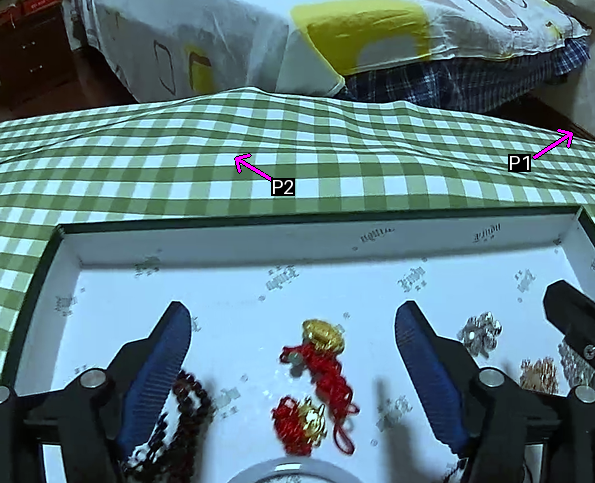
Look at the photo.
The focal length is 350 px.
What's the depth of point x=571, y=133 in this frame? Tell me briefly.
Somewhere near 118.5 cm.
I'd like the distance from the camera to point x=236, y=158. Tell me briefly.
Close to 24.7 cm.
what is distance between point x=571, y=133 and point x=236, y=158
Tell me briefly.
164.5 cm
